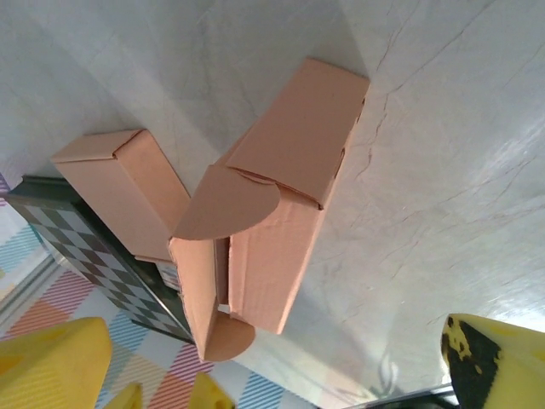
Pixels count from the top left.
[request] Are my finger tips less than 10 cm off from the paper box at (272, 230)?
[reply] yes
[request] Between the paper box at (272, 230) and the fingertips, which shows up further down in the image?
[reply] the fingertips
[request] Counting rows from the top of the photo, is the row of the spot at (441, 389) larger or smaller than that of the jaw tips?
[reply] larger
